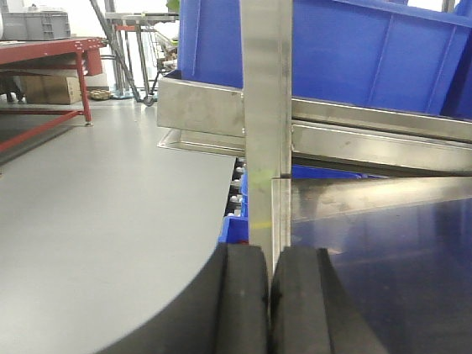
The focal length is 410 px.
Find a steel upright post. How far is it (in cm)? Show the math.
Pixel: (267, 118)
Edges: (245, 139), (291, 139)
Size in pixels = 291 - 245 = 46 px
True size ≈ 5.9 cm
Depth = focal length × true size / size in pixels = 410 × 5.9 / 46 = 52.6 cm
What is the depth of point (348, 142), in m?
0.57
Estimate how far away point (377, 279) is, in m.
0.35
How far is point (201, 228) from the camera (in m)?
2.18
